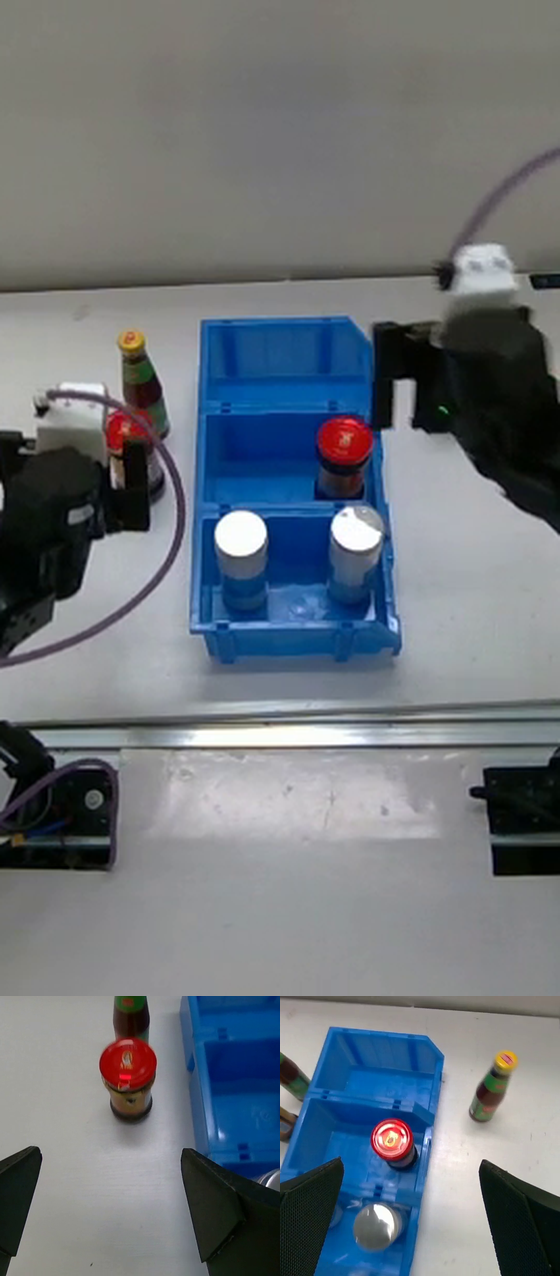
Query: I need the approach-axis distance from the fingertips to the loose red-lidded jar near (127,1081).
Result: 13.3 cm.
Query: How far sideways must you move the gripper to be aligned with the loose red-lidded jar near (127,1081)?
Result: Right: 1.5 cm.
